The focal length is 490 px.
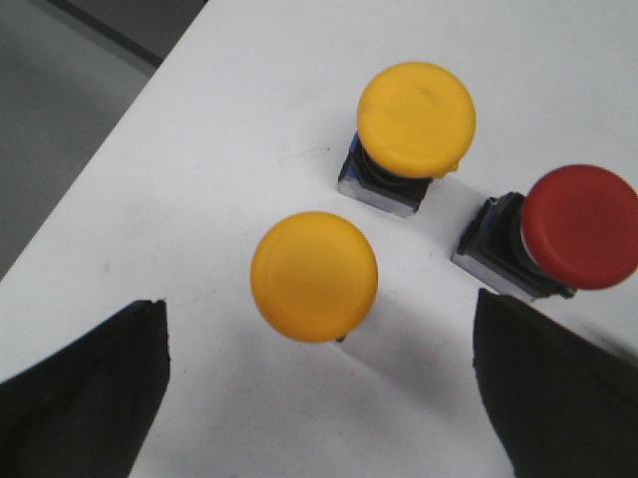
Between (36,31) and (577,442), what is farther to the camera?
(36,31)

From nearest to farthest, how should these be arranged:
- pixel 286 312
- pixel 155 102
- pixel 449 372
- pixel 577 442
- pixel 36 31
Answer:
pixel 577 442
pixel 286 312
pixel 449 372
pixel 155 102
pixel 36 31

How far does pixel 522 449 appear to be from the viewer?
0.092 meters

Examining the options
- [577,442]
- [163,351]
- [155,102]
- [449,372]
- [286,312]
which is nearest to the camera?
[577,442]

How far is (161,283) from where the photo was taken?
0.216 metres

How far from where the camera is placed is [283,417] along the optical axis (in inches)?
8.10

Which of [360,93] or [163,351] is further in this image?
[360,93]

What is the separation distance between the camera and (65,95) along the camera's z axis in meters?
1.033

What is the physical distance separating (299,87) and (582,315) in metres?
0.166

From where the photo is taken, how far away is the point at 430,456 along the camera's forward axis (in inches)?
8.02

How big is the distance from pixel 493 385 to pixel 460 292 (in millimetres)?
117

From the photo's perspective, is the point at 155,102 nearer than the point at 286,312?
No

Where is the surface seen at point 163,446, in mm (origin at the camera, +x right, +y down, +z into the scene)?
(-64, 94, 202)

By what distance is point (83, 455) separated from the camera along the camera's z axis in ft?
0.245

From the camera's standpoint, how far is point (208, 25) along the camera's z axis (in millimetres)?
242

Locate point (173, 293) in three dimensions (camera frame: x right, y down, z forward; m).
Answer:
(-0.064, 0.034, 0.215)

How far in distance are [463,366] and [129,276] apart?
0.494 ft

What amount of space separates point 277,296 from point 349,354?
0.269ft

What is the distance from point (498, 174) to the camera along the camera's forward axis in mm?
231

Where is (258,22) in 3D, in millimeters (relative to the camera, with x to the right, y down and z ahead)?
(-30, -96, 243)

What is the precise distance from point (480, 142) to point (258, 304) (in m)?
0.144

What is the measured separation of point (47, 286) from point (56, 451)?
16.8 cm

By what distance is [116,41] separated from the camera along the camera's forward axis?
3.352ft
